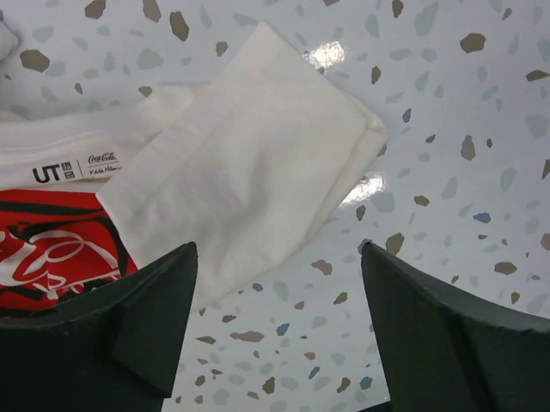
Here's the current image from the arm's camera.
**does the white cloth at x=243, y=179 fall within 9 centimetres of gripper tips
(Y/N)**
N

